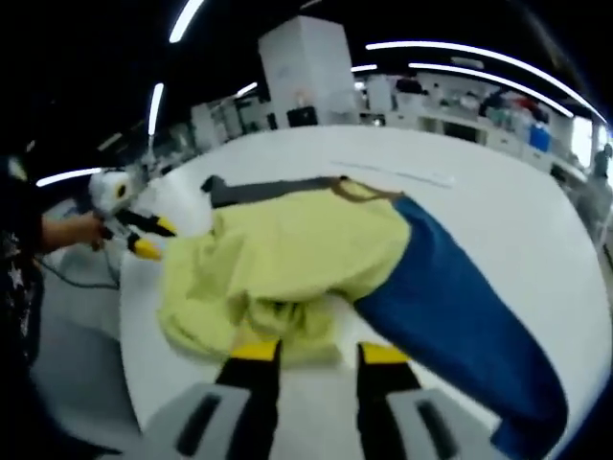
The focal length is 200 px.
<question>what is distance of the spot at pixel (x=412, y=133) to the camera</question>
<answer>The spot at pixel (x=412, y=133) sits about 71 cm away.</answer>
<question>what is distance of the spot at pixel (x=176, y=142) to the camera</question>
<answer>The spot at pixel (x=176, y=142) sits about 387 cm away.</answer>
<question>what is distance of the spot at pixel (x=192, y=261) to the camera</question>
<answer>The spot at pixel (x=192, y=261) sits about 26 cm away.</answer>
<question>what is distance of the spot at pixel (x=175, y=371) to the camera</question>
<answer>The spot at pixel (x=175, y=371) sits about 14 cm away.</answer>
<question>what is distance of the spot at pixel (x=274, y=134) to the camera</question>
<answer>The spot at pixel (x=274, y=134) sits about 120 cm away.</answer>
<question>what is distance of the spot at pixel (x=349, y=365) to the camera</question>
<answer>The spot at pixel (x=349, y=365) sits about 13 cm away.</answer>
